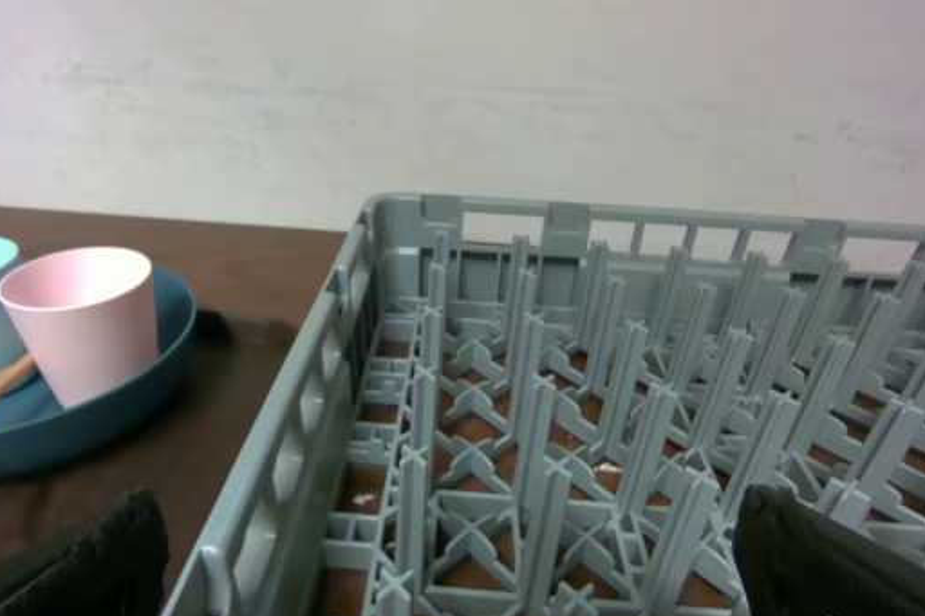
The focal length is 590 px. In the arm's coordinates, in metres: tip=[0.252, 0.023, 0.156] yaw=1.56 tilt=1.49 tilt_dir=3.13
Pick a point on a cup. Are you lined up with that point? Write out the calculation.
Cup: pixel (103, 324)
Spot straight below the gripper: below the picture
Offset right in the picture ≈ -0.177 m
Offset up in the picture ≈ 0.202 m
Picture right, in the arm's axes = (cos(yaw), sin(yaw)) = (cos(1.56), sin(1.56)) = (0.011, 1.000)
Picture up, in the arm's axes = (-sin(yaw), cos(yaw)) = (-1.000, 0.011)
Move = offset right × picture right + offset up × picture up = -0.177 × (0.011, 1.000) + 0.202 × (-1.000, 0.011) = (-0.204, -0.175) m
New position = tip + move = (0.252, 0.023) + (-0.204, -0.175) = (0.048, -0.152) m
Length of the move = √((-0.204)² + (-0.175)²) = 0.269 m
Lined up (within 0.02 m)? 0.269 ≥ 0.02, so no
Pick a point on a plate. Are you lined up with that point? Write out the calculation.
Plate: pixel (28, 436)
Spot straight below the gripper: below the picture
Offset right in the picture ≈ -0.200 m
Offset up in the picture ≈ 0.153 m
Picture right, in the arm's axes = (cos(yaw), sin(yaw)) = (cos(1.56), sin(1.56)) = (0.011, 1.000)
Picture up, in the arm's axes = (-sin(yaw), cos(yaw)) = (-1.000, 0.011)
Move = offset right × picture right + offset up × picture up = -0.200 × (0.011, 1.000) + 0.153 × (-1.000, 0.011) = (-0.155, -0.198) m
New position = tip + move = (0.252, 0.023) + (-0.155, -0.198) = (0.097, -0.175) m
Length of the move = √((-0.155)² + (-0.198)²) = 0.251 m
Lined up (within 0.02 m)? 0.251 ≥ 0.02, so no
